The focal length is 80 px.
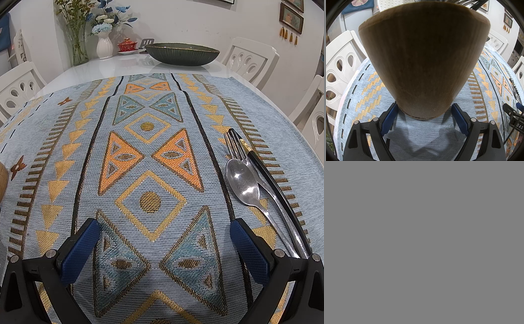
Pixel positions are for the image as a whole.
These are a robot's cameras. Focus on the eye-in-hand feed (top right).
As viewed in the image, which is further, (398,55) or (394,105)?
(394,105)

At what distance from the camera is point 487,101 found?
0.374 feet

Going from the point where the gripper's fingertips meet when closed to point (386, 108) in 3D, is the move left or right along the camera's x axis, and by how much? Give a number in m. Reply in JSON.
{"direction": "left", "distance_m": 0.060}

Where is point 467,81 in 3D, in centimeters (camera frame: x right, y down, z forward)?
(9.6, -0.4, 14.7)

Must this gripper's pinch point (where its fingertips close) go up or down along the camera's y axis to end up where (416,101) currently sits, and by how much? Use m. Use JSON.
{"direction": "up", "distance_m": 0.019}

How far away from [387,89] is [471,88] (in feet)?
0.55

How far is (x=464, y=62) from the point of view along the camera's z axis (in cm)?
3.9

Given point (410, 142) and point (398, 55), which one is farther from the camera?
point (410, 142)

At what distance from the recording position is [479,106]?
11.0 centimetres

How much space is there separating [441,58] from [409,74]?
0.065ft

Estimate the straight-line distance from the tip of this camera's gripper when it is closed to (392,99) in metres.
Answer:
0.06

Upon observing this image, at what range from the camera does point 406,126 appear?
95 millimetres

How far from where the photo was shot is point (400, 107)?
96 mm

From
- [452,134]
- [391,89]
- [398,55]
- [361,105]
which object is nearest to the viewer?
[398,55]

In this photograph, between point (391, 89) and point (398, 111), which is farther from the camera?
point (398, 111)

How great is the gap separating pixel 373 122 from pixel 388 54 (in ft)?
0.25

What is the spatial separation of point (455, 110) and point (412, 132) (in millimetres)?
69

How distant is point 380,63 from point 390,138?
0.10 m

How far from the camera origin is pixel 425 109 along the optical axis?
7.5cm

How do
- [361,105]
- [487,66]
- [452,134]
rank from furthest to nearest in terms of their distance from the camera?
1. [487,66]
2. [361,105]
3. [452,134]

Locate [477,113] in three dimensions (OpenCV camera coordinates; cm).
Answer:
(9.3, 5.3, 10.2)

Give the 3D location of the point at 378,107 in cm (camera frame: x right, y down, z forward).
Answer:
(-7.8, 4.1, 11.0)

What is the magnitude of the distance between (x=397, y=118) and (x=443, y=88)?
0.289ft

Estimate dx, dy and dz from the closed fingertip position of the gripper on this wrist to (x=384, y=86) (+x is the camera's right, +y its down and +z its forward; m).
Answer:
(-0.078, -0.029, 0.006)

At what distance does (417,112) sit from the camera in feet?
0.27

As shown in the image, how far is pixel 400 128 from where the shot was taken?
3.64 inches

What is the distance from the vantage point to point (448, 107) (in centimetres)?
10.0
